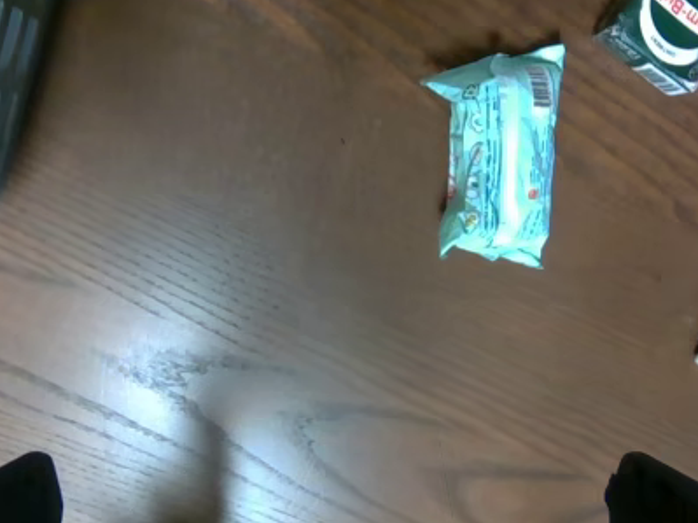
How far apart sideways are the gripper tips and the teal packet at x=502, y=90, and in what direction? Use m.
Approximately 0.092 meters right.

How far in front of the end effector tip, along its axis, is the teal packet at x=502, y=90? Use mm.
About 245 millimeters.

